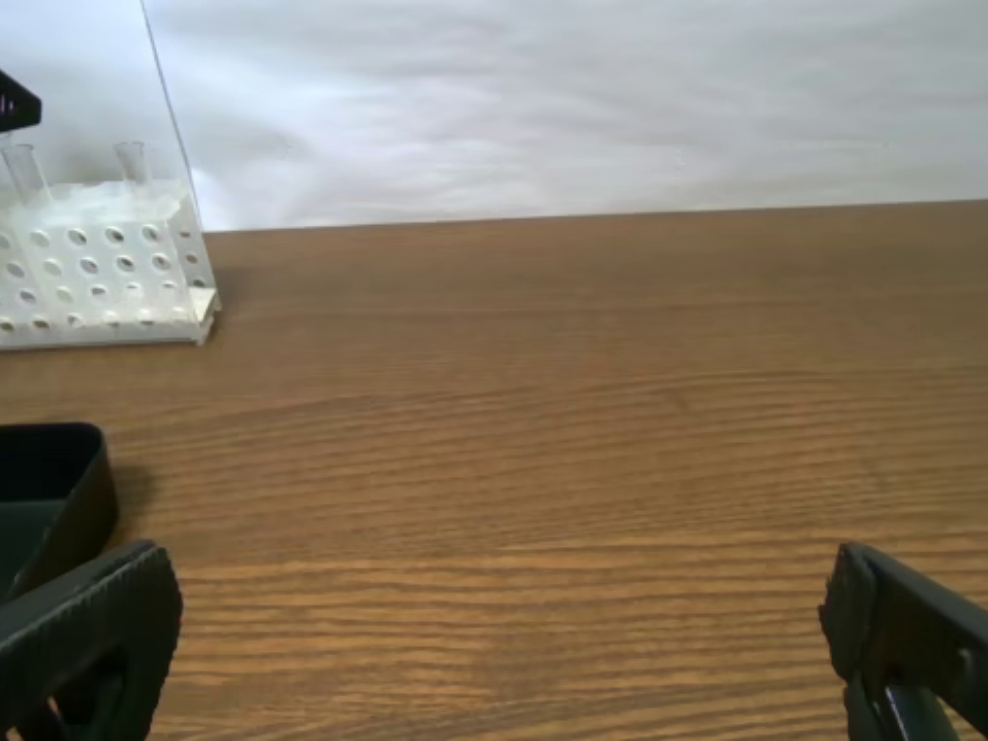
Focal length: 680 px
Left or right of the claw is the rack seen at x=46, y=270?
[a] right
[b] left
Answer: [b] left
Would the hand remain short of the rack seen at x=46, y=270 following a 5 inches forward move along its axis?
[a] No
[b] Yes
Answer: [b] Yes
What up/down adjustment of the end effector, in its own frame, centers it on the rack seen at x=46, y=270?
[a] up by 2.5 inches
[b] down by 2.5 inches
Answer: [b] down by 2.5 inches
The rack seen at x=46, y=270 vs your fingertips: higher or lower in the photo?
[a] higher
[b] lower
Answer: [a] higher
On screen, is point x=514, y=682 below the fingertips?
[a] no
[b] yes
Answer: [b] yes
